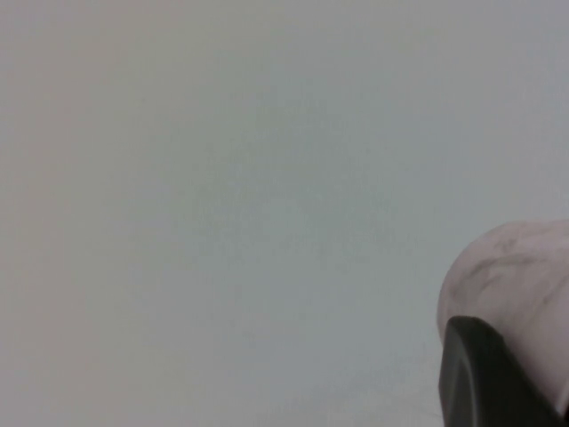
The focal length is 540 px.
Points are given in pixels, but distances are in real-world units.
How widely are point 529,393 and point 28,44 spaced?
0.328 metres

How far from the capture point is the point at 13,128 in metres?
0.318

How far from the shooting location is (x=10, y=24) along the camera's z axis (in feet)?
1.047

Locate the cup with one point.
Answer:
(516, 294)

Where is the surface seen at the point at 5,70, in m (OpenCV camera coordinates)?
(-0.164, -0.087, 0.318)

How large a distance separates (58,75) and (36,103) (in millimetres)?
21

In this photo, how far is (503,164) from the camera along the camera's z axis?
318 mm

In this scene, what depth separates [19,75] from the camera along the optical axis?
0.319 metres

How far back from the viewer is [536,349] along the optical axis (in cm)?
10.1

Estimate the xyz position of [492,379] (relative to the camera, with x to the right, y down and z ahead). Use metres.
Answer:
(0.033, 0.026, 0.088)

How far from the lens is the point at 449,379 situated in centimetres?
11.2

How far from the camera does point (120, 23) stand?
1.050ft

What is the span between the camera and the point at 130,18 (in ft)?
1.050

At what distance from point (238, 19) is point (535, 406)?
28.8cm
